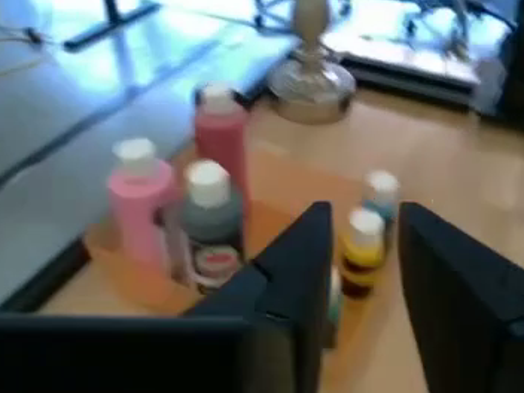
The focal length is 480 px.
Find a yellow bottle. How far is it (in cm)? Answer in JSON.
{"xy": [362, 238], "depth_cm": 39.6}
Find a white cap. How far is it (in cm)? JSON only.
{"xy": [206, 176], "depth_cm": 34.1}
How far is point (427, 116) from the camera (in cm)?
72.0
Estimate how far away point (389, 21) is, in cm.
308.5
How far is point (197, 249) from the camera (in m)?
0.36
